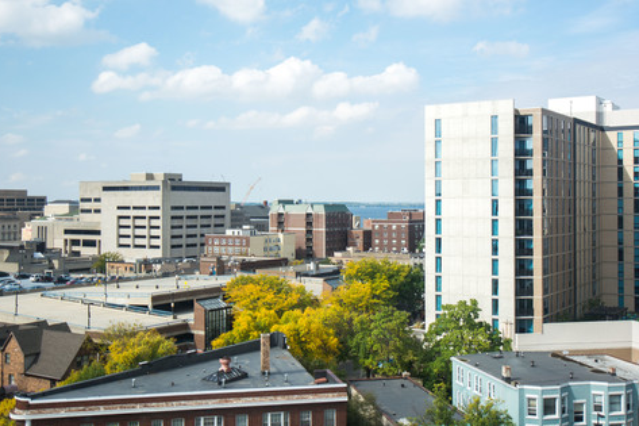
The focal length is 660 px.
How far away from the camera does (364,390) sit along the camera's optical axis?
61.5 meters

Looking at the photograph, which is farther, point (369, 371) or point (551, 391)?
point (369, 371)

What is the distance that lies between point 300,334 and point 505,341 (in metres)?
23.8

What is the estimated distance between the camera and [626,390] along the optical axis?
5199 centimetres

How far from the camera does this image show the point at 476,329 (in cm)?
7331

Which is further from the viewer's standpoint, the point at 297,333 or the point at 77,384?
the point at 297,333

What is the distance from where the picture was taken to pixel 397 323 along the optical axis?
241ft

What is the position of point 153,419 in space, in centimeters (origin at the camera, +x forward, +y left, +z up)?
(4611, 1142, -1421)

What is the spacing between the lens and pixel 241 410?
155ft

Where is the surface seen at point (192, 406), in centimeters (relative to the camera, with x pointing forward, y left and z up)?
(4659, 882, -1343)

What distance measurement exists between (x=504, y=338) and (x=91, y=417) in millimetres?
50883

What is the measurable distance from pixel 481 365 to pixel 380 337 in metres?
15.1

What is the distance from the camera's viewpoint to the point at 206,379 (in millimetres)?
50625

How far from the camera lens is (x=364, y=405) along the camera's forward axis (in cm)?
5278

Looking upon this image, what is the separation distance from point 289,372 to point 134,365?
55.3 ft

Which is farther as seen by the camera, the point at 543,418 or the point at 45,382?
the point at 45,382

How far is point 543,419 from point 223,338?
37.0m

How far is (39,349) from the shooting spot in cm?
6924

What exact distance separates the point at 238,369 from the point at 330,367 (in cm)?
2143

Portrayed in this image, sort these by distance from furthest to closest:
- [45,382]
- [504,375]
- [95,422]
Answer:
[45,382], [504,375], [95,422]

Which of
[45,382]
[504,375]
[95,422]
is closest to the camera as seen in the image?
[95,422]

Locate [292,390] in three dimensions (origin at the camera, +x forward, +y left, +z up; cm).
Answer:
(4811, 194, -1272)

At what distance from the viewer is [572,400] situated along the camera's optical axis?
171 feet
